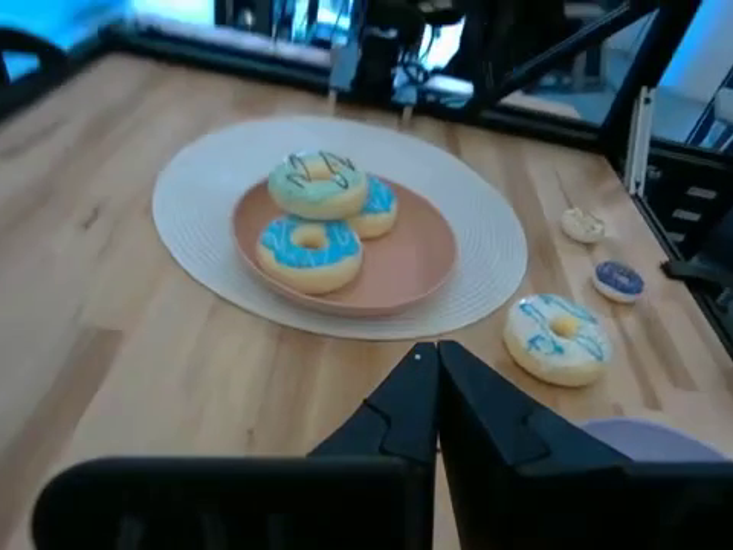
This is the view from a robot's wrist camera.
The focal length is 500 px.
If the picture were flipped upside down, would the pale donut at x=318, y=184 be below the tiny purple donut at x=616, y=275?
yes
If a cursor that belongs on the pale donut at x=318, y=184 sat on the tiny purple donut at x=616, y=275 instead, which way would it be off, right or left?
right
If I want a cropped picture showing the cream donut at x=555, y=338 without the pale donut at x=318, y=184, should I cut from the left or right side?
left
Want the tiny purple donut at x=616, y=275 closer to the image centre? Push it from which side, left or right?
right
